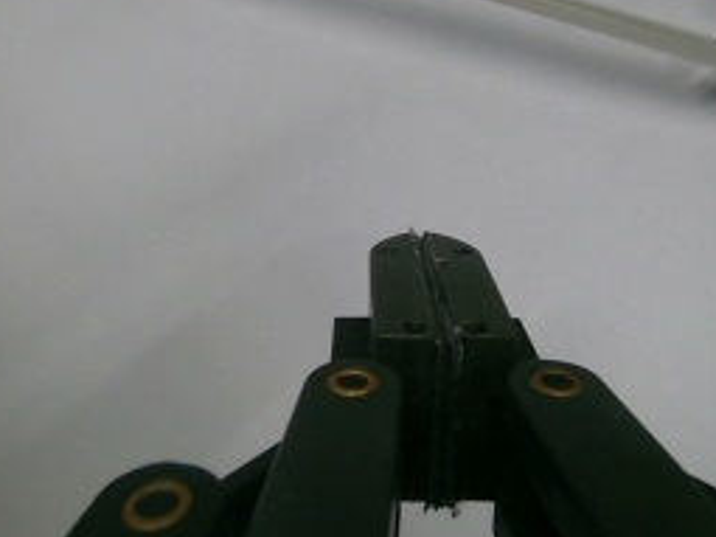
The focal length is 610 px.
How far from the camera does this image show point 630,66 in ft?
0.702

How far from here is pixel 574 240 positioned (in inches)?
7.14

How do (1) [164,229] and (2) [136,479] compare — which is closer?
(2) [136,479]

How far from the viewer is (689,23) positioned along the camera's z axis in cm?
22.4

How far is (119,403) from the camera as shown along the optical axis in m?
0.161

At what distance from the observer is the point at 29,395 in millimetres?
162

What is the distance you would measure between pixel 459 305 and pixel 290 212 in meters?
0.109

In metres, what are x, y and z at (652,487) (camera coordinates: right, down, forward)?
(0.027, 0.020, 0.056)

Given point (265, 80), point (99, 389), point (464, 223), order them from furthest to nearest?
point (265, 80) → point (464, 223) → point (99, 389)

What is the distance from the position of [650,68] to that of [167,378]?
0.626 feet

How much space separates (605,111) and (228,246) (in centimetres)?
13.3

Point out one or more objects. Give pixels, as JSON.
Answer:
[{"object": "hanger", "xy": [548, 4]}]

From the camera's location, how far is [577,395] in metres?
0.071

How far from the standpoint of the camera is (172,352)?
16.7cm

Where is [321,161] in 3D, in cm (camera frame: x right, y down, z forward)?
(-1.2, -3.5, 19.7)

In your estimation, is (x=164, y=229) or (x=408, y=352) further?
(x=164, y=229)

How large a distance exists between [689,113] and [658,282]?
68 mm

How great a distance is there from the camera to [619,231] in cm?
18.2
